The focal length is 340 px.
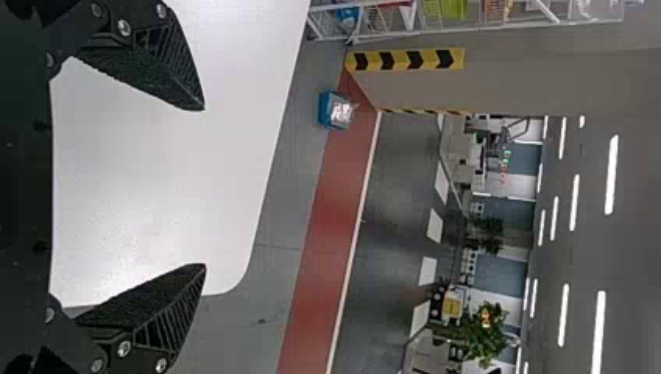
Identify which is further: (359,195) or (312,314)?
(359,195)

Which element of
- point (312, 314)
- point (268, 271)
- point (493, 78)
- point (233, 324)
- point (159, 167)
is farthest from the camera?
point (312, 314)

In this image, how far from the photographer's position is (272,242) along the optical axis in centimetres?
190.7

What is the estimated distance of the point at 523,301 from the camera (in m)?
10.869

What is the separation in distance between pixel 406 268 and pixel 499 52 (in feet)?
11.771

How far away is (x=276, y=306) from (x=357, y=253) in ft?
4.138

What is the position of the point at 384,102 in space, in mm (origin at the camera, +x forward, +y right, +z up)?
(2842, 408, 702)

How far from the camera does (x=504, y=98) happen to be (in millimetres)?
2383

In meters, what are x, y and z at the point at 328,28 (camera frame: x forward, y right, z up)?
(1.925, -0.043, 0.896)

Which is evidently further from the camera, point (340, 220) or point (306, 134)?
point (340, 220)

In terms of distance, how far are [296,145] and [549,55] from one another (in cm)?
150.1

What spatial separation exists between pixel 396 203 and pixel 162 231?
3886 millimetres

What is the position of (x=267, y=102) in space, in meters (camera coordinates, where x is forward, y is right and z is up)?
(0.422, -0.085, 0.104)

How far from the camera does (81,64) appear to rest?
23.6cm

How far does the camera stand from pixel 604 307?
4.455m

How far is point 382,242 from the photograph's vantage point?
12.488ft

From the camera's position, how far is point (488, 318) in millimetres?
8361

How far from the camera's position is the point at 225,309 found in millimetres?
1616

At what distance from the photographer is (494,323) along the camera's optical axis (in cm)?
827.2

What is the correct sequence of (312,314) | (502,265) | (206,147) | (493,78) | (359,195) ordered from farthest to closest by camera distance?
1. (502,265)
2. (359,195)
3. (312,314)
4. (493,78)
5. (206,147)

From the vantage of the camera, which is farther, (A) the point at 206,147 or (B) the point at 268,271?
(B) the point at 268,271

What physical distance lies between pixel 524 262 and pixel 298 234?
1152.9 cm

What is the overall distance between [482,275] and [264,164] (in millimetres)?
12694
